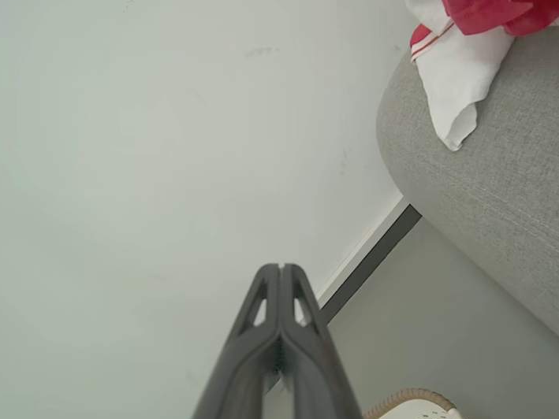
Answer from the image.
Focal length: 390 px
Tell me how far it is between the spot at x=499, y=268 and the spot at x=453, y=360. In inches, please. approximately 14.2 in
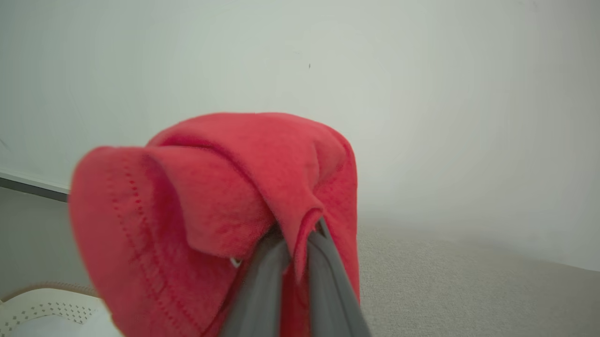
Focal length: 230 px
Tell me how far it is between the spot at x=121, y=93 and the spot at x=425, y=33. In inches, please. approximately 29.8 in
